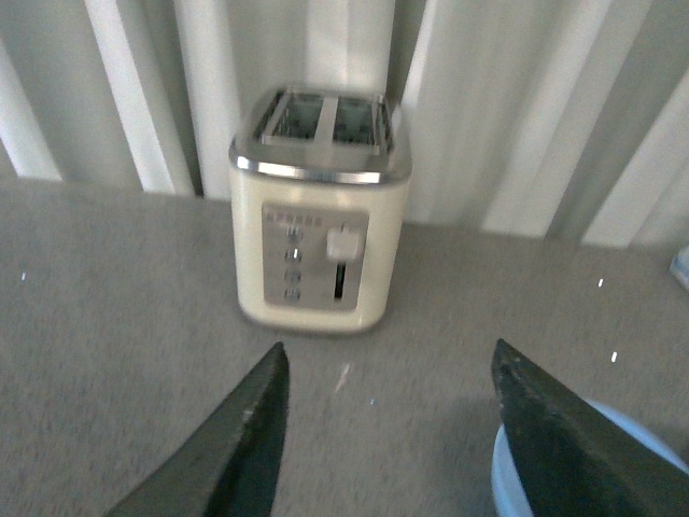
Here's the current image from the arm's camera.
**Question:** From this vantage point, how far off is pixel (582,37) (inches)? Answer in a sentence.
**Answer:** Along the camera's viewing axis, pixel (582,37) is 18.5 inches out.

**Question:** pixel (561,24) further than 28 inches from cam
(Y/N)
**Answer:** N

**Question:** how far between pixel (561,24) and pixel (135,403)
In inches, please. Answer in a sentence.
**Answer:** Pixel (561,24) and pixel (135,403) sit about 23.1 inches from each other.

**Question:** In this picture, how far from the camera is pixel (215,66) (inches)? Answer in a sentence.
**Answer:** Pixel (215,66) appears at a camera distance of 21.2 inches.

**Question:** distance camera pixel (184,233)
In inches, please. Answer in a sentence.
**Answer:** The camera is separated from pixel (184,233) by 24.6 inches.

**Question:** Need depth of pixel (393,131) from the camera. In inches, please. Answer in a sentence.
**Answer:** Judging by eye, pixel (393,131) is 17.3 inches from the camera.

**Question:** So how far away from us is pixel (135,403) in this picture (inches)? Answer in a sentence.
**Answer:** The camera is separated from pixel (135,403) by 14.7 inches.

